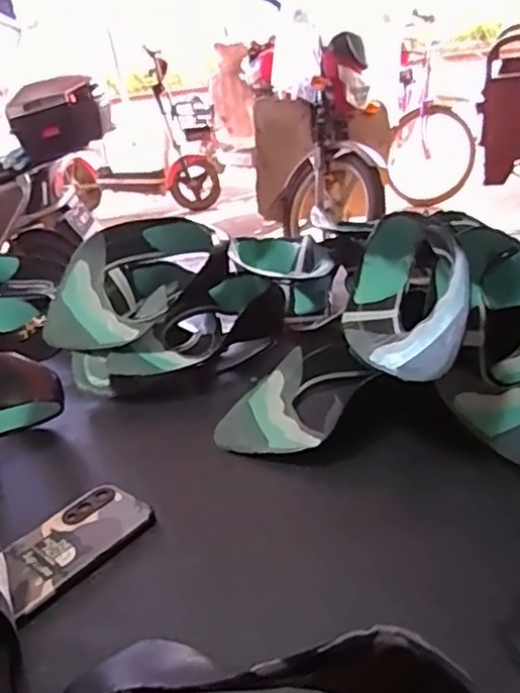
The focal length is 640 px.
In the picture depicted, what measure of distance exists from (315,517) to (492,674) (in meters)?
0.185

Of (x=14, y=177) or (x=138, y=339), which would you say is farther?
(x=14, y=177)

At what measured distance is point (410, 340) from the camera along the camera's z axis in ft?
2.105

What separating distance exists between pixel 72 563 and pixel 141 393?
0.899 ft

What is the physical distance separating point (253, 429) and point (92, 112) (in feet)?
7.055

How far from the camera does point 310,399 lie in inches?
28.74

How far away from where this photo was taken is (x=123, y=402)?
0.761m

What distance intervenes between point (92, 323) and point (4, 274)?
0.453 meters

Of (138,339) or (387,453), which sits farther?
(138,339)

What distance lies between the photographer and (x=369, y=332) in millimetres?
702

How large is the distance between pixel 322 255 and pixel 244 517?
0.449 metres

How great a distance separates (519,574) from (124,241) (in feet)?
2.046

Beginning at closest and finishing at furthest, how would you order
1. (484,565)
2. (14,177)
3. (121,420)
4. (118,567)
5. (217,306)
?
(484,565) → (118,567) → (121,420) → (217,306) → (14,177)

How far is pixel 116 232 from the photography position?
855 mm

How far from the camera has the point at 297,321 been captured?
89.6 cm

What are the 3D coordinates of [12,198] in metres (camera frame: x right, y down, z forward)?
(-0.985, -0.590, 2.623)

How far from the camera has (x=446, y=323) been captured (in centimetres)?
60.2

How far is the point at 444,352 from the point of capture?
58.2 centimetres

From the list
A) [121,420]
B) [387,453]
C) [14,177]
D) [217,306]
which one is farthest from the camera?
[14,177]

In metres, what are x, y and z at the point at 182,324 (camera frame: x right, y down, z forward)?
(-0.106, -0.030, 0.885)

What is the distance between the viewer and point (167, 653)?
1.231ft

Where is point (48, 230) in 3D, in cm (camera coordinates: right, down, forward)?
(-89.5, -49.1, 278.4)
